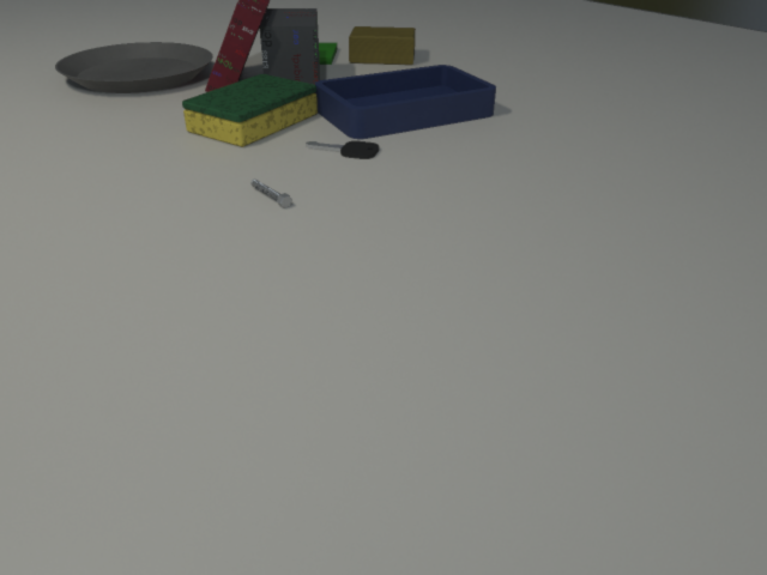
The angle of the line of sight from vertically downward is 56 degrees.
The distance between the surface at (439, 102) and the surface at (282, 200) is 18.3 cm.
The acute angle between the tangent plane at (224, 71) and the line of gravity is 0 degrees.
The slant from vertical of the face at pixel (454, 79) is 0 degrees.
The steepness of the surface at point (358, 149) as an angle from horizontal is 2 degrees.
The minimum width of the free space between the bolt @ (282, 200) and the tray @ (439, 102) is 10.7 cm.
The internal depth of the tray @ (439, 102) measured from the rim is 1.7 cm.
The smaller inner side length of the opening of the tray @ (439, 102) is 7.2 cm.
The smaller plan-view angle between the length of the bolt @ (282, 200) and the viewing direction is 42 degrees.
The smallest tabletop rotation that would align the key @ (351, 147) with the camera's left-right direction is 15 degrees.
